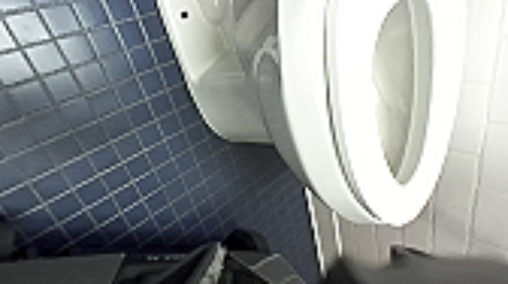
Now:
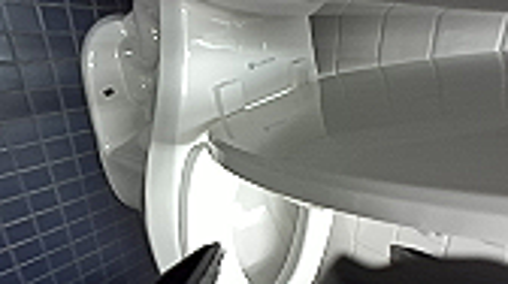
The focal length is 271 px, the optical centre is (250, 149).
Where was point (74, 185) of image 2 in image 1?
[170, 120]
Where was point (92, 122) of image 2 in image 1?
[174, 49]
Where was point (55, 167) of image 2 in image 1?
[153, 101]
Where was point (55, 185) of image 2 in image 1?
[156, 120]
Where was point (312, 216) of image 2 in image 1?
[436, 98]
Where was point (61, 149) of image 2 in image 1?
[154, 82]
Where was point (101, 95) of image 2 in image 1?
[178, 17]
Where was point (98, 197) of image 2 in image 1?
[194, 130]
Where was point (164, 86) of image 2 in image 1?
out of view
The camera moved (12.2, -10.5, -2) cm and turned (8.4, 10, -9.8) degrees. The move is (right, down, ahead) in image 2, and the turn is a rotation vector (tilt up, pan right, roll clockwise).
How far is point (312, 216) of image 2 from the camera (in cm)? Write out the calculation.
Match in image 1: (436, 98)
Lens distortion: small
With the camera's turn undone = (436, 98) rotated by (-8.4, -10, 9.8) degrees = (374, 166)
Shift in x = 374 - 312 = 62 px
Pixels from centre = 374 - 250 = 124 px
Depth = (focal length * move right - pixels from centre * move ahead) / shift = (271 * 12.2 - 124 * (-2)) / 62 = (3306.2 - (-248)) / 62 = 3554.2 / 62 = 57.3 cm
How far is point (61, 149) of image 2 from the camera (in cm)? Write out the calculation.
Match in image 1: (154, 82)
Lens distortion: small
With the camera's turn undone = (154, 82) rotated by (-8.4, -10, 9.8) degrees = (111, 99)
Shift in x = 111 - 61 = 50 px
Pixels from centre = 111 - 250 = -139 px
Depth = (focal length * move right - pixels from centre * move ahead) / shift = (271 * 12.2 - (-139) * (-2)) / 50 = (3306.2 - 278) / 50 = 3028.2 / 50 = 60.6 cm
